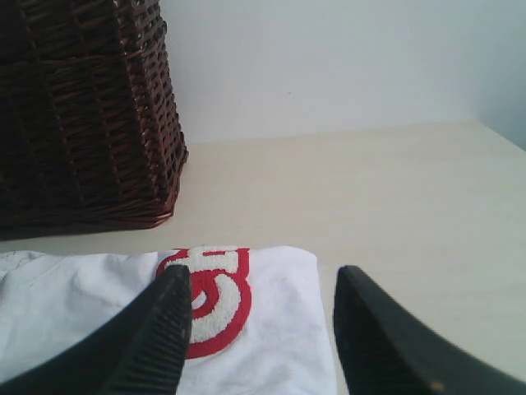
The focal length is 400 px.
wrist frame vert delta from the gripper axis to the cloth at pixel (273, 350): down by 14.7 centimeters
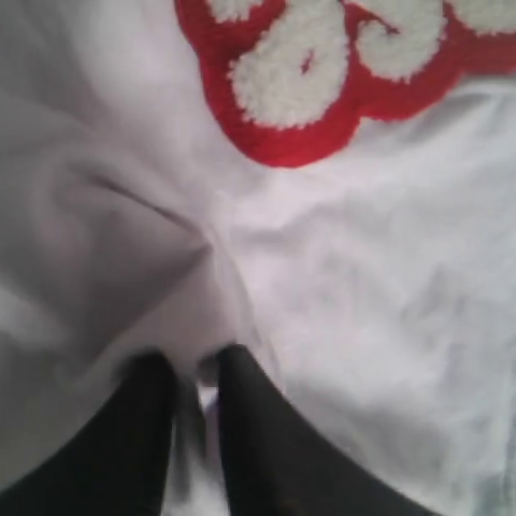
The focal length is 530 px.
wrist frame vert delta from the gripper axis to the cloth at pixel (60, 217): up by 3.0 centimeters
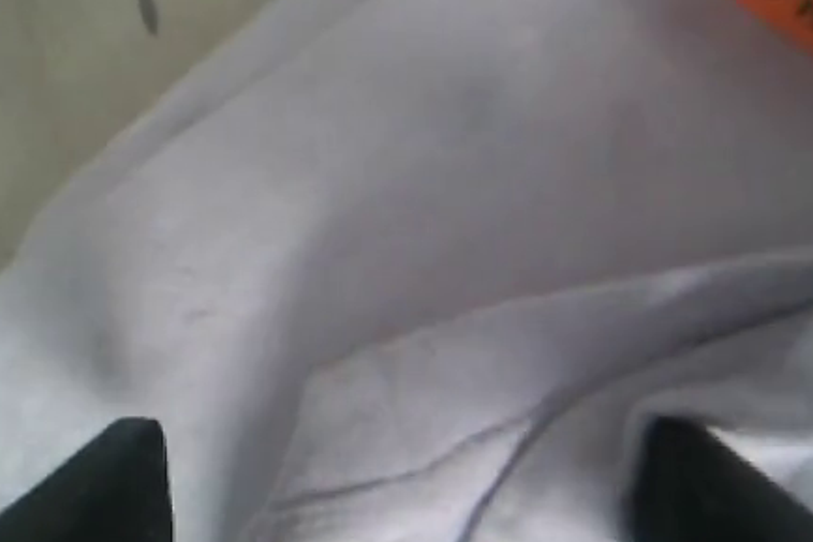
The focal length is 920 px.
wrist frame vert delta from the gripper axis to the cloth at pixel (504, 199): up by 3.0 centimeters
